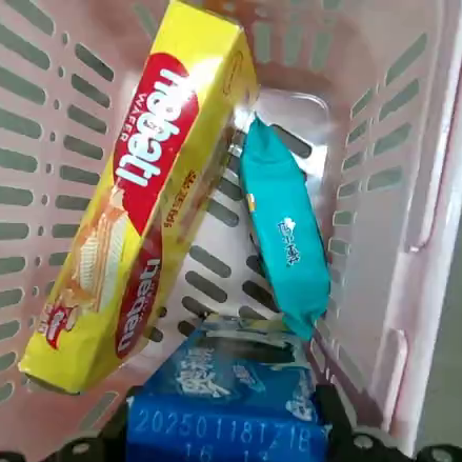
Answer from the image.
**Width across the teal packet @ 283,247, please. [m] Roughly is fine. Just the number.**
0.04

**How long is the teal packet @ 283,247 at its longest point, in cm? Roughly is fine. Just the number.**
13

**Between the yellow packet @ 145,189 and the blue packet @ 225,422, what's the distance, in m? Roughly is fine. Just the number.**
0.12

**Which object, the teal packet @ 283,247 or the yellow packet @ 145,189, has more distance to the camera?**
teal packet

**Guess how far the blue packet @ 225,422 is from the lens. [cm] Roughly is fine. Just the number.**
11

